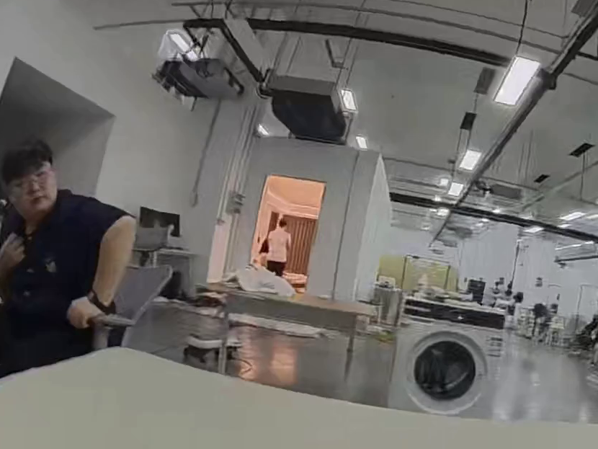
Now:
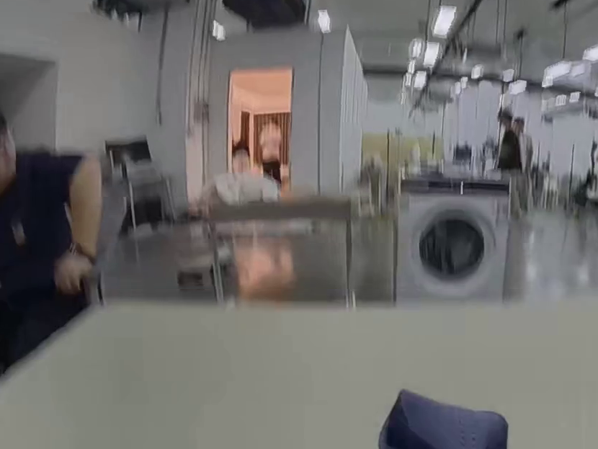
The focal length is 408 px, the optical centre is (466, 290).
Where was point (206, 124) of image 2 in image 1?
[237, 215]
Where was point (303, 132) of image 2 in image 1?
[326, 242]
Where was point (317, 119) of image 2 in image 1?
[341, 232]
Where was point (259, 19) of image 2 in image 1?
[301, 130]
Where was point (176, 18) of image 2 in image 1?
[227, 110]
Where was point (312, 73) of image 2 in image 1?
[342, 189]
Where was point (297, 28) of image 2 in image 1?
[334, 145]
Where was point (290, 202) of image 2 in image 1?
[302, 304]
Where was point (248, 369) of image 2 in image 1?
[238, 427]
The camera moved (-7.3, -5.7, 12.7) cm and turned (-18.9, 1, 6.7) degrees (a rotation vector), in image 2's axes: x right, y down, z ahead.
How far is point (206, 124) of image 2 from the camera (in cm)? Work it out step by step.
Same point in image 1: (237, 215)
Lens distortion: too large to triangulate
Estimated depth ~ 559.4 cm
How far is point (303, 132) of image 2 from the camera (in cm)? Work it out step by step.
Same point in image 1: (326, 242)
Lens distortion: too large to triangulate
Estimated depth ~ 612.1 cm
